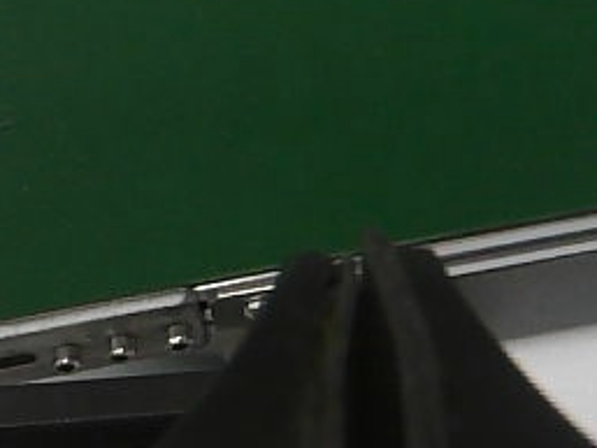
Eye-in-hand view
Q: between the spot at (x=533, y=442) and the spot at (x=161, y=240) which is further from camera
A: the spot at (x=161, y=240)
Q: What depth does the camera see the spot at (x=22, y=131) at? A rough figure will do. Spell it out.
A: three hundred thirty-two millimetres
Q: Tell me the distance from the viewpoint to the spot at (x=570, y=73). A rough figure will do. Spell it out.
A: three hundred eighteen millimetres
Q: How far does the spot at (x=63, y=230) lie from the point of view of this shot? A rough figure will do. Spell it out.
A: three hundred fourteen millimetres
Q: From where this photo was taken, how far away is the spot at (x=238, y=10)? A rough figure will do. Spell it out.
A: three hundred forty-four millimetres
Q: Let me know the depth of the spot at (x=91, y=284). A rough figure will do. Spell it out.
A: three hundred five millimetres
